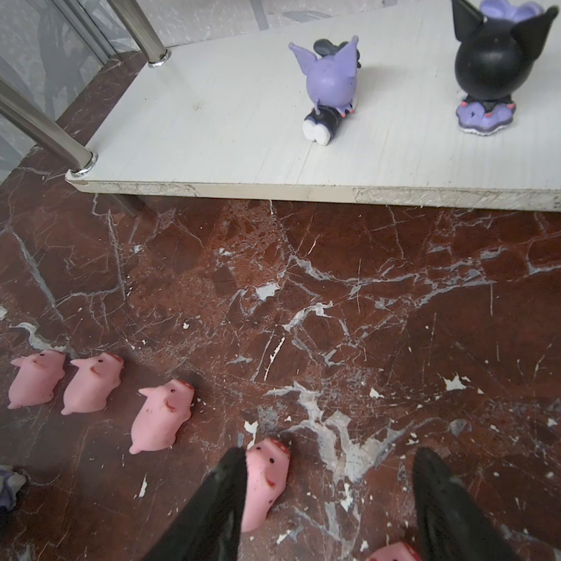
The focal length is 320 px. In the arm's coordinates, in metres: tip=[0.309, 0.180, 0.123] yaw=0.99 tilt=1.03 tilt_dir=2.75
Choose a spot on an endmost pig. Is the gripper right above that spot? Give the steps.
Endmost pig: pixel (269, 456)
Spot straight below the gripper: (384, 474)
Offset right in the picture ≈ -0.065 m
Offset up in the picture ≈ 0.009 m
Picture right, in the arm's axes = (cos(yaw), sin(yaw)) = (cos(0.99), sin(0.99)) = (0.549, 0.836)
Picture up, in the arm's axes = (-sin(yaw), cos(yaw)) = (-0.836, 0.549)
Move = offset right × picture right + offset up × picture up = -0.065 × (0.549, 0.836) + 0.009 × (-0.836, 0.549) = (-0.043, -0.049) m
Target = tip + move = (0.309, 0.180) + (-0.043, -0.049) = (0.266, 0.131) m
Distance to move = √((-0.043)² + (-0.049)²) = 0.065 m
Lined up (within 0.02 m)? 0.065 ≥ 0.02, so no
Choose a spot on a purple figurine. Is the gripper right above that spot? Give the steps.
Purple figurine: pixel (329, 72)
Spot straight below the gripper: (384, 474)
Offset right in the picture ≈ -0.004 m
Offset up in the picture ≈ 0.214 m
Picture right, in the arm's axes = (cos(yaw), sin(yaw)) = (cos(0.99), sin(0.99)) = (0.549, 0.836)
Picture up, in the arm's axes = (-sin(yaw), cos(yaw)) = (-0.836, 0.549)
Move = offset right × picture right + offset up × picture up = -0.004 × (0.549, 0.836) + 0.214 × (-0.836, 0.549) = (-0.181, 0.114) m
Target = tip + move = (0.309, 0.180) + (-0.181, 0.114) = (0.128, 0.294) m
Distance to move = √((-0.181)² + 0.114²) = 0.214 m
Lined up (within 0.02 m)? 0.214 ≥ 0.02, so no
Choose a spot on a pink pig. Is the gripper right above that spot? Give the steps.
Pink pig: pixel (163, 414)
Spot straight below the gripper: (384, 474)
Offset right in the picture ≈ -0.146 m
Offset up in the picture ≈ 0.032 m
Picture right, in the arm's axes = (cos(yaw), sin(yaw)) = (cos(0.99), sin(0.99)) = (0.549, 0.836)
Picture up, in the arm's axes = (-sin(yaw), cos(yaw)) = (-0.836, 0.549)
Move = offset right × picture right + offset up × picture up = -0.146 × (0.549, 0.836) + 0.032 × (-0.836, 0.549) = (-0.107, -0.104) m
Target = tip + move = (0.309, 0.180) + (-0.107, -0.104) = (0.202, 0.076) m
Distance to move = √((-0.107)² + (-0.104)²) = 0.149 m
Lined up (within 0.02 m)? 0.149 ≥ 0.02, so no
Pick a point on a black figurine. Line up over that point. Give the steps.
Black figurine: pixel (502, 33)
Spot straight below the gripper: (384, 474)
Offset right in the picture ≈ 0.087 m
Offset up in the picture ≈ 0.167 m
Picture right, in the arm's axes = (cos(yaw), sin(yaw)) = (cos(0.99), sin(0.99)) = (0.549, 0.836)
Picture up, in the arm's axes = (-sin(yaw), cos(yaw)) = (-0.836, 0.549)
Move = offset right × picture right + offset up × picture up = 0.087 × (0.549, 0.836) + 0.167 × (-0.836, 0.549) = (-0.092, 0.164) m
Target = tip + move = (0.309, 0.180) + (-0.092, 0.164) = (0.217, 0.344) m
Distance to move = √((-0.092)² + 0.164²) = 0.188 m
Lined up already (within 0.02 m)? 0.188 ≥ 0.02, so no
